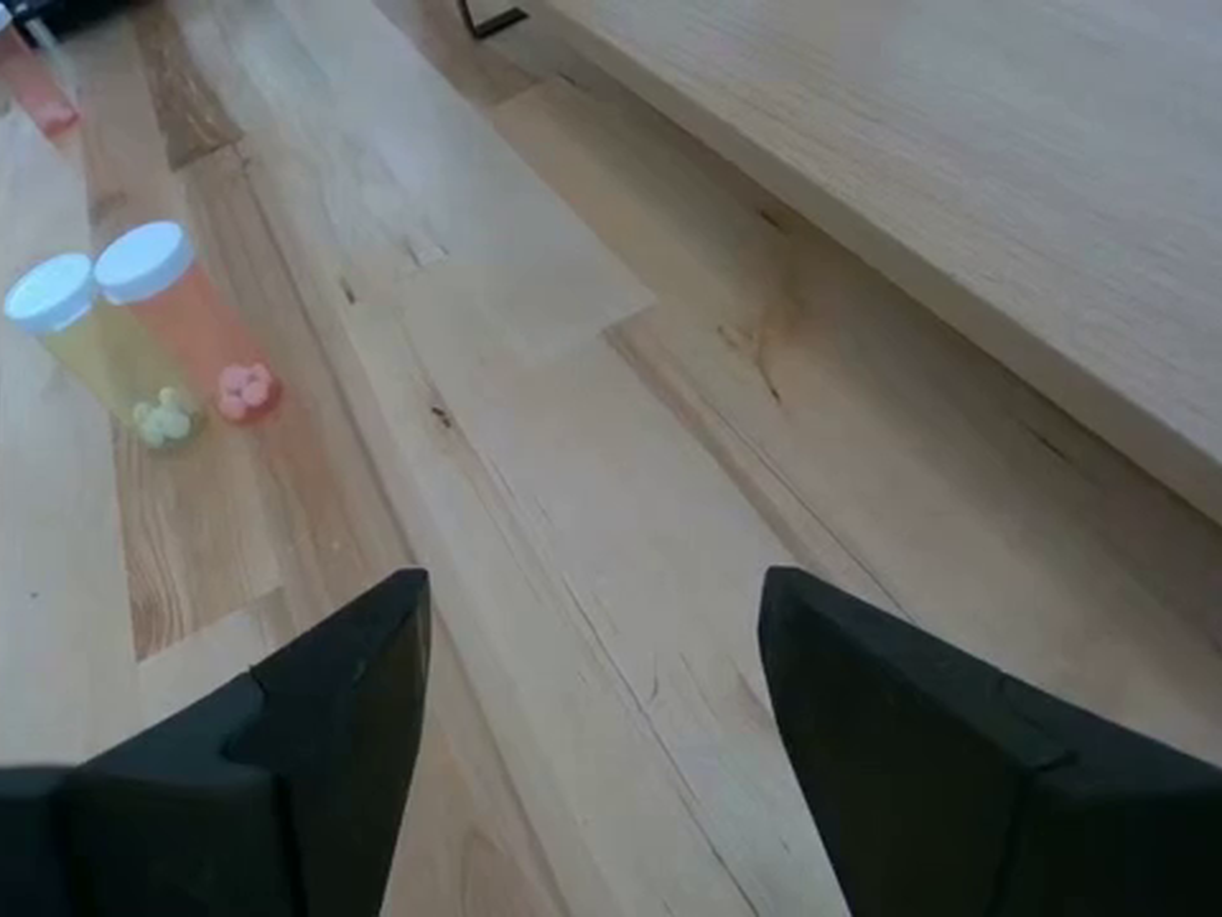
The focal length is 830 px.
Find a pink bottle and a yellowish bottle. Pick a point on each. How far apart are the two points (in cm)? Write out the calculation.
Pink bottle: at (154, 281), depth ≈ 22.0 cm
Yellowish bottle: at (98, 342), depth ≈ 23.8 cm
Offset in the image plane ≈ 2.8 cm
Depth offset = 23.8 - 22.0 = 1.8 cm
Distance = √(offset in the image plane² + depth offset²) = √(2.8² + 1.8²) = 3.3 cm
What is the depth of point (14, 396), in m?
0.315
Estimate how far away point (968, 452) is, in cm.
19.0
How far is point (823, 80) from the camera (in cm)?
21.5
